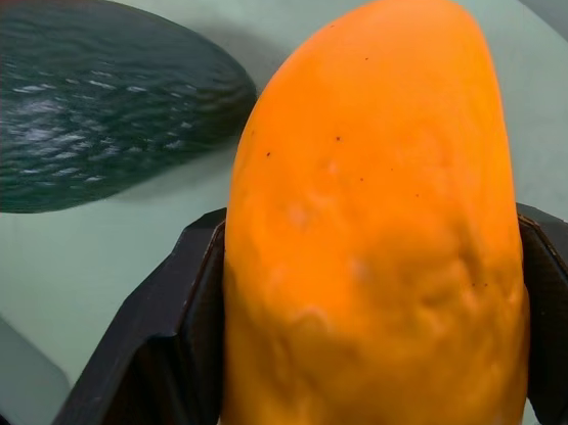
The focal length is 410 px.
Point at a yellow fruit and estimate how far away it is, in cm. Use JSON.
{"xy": [368, 196], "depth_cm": 6.1}
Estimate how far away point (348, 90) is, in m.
0.065
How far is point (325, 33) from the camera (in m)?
0.076
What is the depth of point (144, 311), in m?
0.061
